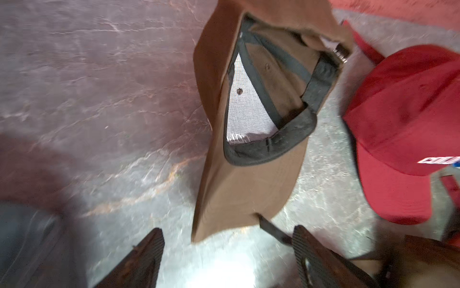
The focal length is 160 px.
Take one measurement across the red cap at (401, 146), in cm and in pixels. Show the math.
Real size ≈ 25.9 cm
Endpoints: (401, 50), (401, 223)
Size in pixels = 223 − 50 = 173 px
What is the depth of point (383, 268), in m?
0.24
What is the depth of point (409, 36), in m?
0.38
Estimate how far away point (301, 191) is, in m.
0.24
